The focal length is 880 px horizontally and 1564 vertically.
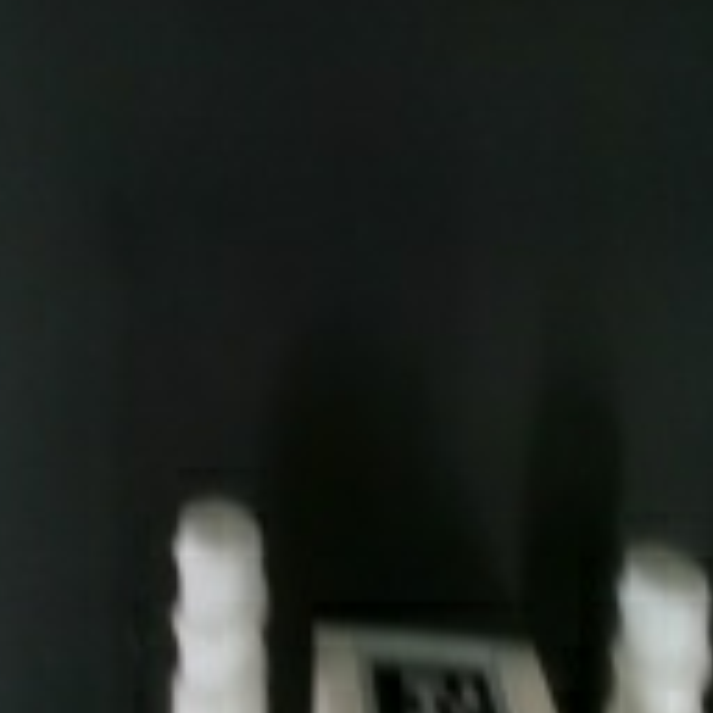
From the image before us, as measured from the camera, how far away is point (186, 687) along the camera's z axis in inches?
5.41

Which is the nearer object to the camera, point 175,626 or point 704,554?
point 175,626

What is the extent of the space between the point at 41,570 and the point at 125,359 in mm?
26

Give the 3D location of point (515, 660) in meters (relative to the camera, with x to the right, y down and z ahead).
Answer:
(0.028, 0.030, 0.156)

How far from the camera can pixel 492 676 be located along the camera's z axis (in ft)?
0.497

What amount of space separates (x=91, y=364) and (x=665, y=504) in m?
0.100

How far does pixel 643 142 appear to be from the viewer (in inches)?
5.75

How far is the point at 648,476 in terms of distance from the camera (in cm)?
15.5

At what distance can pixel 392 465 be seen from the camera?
5.95 inches

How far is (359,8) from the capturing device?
13.9cm

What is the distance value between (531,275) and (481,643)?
1.51 inches

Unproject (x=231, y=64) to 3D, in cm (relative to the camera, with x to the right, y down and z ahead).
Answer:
(-2.0, -2.6, 13.8)

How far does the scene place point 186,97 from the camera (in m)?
0.138

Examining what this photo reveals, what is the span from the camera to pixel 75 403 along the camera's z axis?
0.144 meters

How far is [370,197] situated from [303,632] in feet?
0.148

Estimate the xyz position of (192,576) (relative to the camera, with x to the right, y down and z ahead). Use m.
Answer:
(-0.025, 0.019, 0.134)

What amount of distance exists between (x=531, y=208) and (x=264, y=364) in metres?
0.046

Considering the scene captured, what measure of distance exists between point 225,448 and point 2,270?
39 millimetres

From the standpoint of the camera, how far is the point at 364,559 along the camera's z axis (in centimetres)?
15.3
